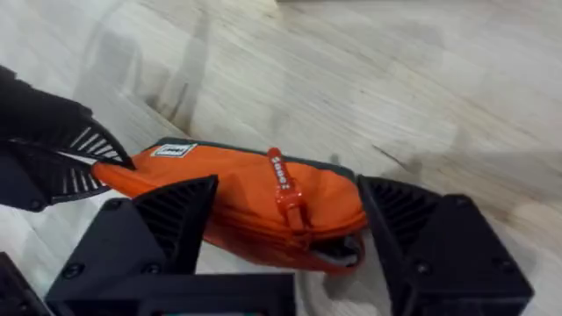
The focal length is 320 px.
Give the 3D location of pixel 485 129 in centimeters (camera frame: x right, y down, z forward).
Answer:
(14.7, -1.8, 23.6)

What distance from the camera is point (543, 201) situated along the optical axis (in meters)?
0.22

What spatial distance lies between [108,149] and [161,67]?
0.433 feet

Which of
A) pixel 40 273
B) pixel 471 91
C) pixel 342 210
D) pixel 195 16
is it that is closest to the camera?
pixel 342 210

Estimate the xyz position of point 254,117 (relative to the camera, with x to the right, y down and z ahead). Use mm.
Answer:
(-30, -35, 310)

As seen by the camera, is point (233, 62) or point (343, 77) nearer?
point (343, 77)

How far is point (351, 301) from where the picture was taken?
26.1 cm

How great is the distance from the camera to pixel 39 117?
0.24 metres

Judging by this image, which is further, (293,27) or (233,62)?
(233,62)

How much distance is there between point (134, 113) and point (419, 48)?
0.30m

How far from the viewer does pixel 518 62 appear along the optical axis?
0.23m

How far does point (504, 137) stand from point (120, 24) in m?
0.42

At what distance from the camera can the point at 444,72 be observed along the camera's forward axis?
250 mm

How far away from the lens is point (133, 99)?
0.37 meters

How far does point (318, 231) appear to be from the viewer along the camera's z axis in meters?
0.20

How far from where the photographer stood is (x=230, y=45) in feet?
1.08

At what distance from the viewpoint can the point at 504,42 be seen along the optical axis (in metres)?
0.24

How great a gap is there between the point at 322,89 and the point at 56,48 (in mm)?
380

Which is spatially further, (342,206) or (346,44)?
(346,44)

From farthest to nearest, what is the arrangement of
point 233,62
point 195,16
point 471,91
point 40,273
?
point 40,273 > point 195,16 > point 233,62 > point 471,91

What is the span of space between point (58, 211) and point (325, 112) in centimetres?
36.1

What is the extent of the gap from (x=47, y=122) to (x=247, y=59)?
17.6 cm

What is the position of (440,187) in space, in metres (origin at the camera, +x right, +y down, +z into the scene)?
(0.118, 0.026, 0.244)
